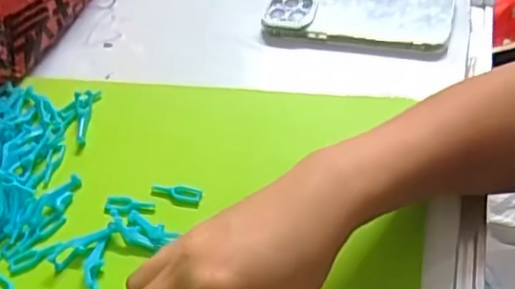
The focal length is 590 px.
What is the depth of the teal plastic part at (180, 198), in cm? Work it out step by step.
Endpoints: (151, 189), (201, 199)
Actual size ≈ 3.8 cm
Apparent size = √((201 - 151)² + (199 - 189)²) = 51 px
Depth = focal length × actual size / apparent size = 590 × 3.8 / 51 = 44.0 cm
